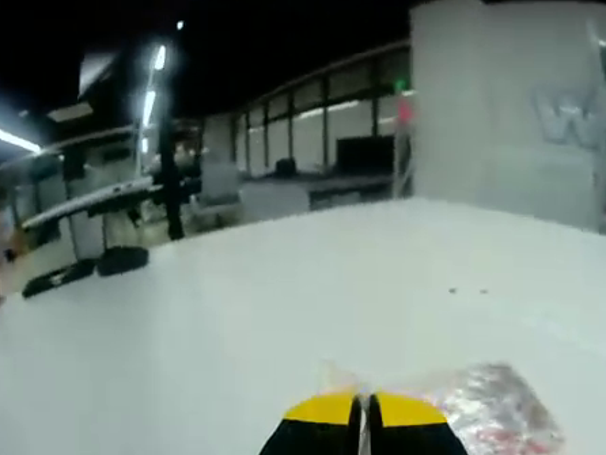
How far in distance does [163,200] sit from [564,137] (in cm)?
262.1

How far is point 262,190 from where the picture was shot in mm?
2535

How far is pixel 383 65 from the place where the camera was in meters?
3.23

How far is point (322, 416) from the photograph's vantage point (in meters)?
0.08

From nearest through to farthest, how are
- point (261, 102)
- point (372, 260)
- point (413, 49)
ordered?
point (372, 260) < point (413, 49) < point (261, 102)

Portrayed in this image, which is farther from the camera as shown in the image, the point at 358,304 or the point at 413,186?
the point at 413,186

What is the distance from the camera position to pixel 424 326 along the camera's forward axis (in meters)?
0.22

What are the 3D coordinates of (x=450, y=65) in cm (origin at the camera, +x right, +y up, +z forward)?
(123.7, 153.0, 207.3)

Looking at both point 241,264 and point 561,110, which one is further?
point 561,110

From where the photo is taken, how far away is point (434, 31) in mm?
2096

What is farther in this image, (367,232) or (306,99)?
(306,99)

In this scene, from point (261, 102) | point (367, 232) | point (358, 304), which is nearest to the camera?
point (358, 304)

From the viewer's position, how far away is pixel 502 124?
1.92m

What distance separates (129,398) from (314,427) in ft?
0.52

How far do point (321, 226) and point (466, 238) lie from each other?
29.3cm

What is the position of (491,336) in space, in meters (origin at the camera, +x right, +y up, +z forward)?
(0.152, -0.087, 0.186)

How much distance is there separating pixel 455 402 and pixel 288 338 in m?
0.14

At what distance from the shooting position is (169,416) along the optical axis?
0.14 meters

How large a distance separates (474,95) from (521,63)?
572 millimetres

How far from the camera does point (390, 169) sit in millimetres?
2671

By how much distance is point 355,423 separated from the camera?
81mm

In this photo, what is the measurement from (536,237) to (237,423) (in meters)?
0.63

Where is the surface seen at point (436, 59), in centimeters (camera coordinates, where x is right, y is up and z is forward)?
(114.6, 163.4, 215.5)
